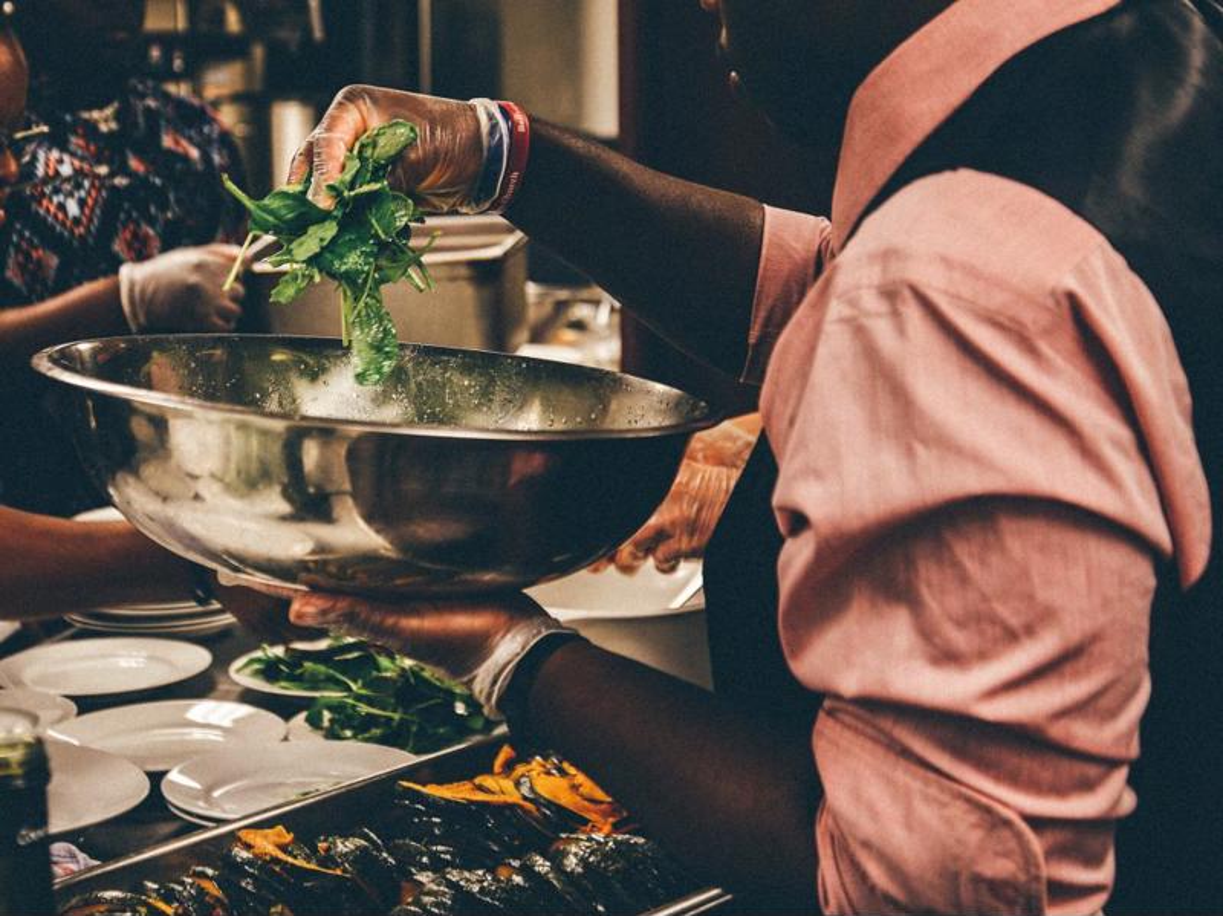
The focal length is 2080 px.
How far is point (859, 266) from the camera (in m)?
1.110
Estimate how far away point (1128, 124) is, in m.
1.136
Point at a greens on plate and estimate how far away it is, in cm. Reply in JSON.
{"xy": [375, 696], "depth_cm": 173.5}
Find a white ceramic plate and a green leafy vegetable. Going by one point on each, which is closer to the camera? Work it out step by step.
White ceramic plate: pixel (269, 776), depth ≈ 160.2 cm
Green leafy vegetable: pixel (349, 243), depth ≈ 139.9 cm
Comparison: 139.9 < 160.2
Closer: green leafy vegetable
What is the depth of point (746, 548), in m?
1.326
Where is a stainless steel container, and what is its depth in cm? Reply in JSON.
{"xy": [373, 459], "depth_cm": 122.2}
